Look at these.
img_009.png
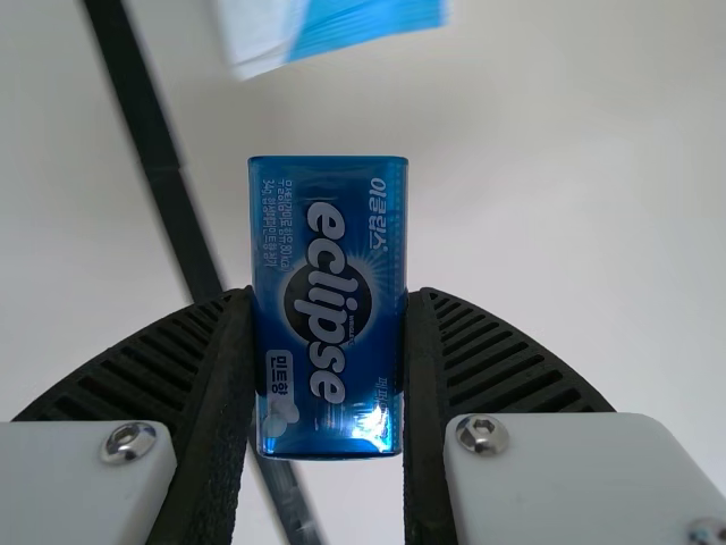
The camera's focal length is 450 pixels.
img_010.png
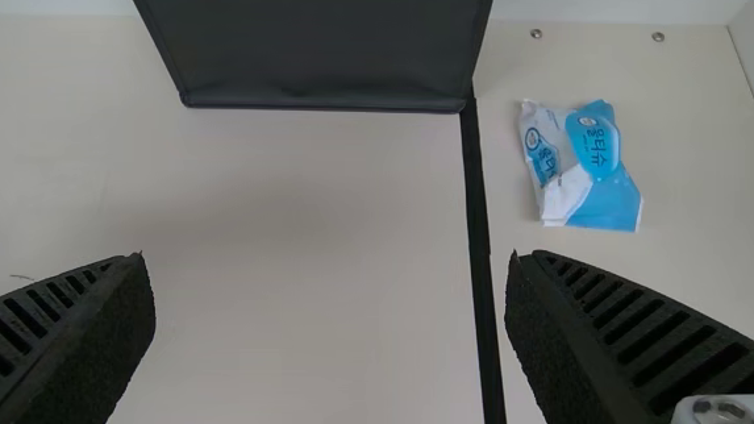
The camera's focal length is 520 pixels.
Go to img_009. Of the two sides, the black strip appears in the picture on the left.
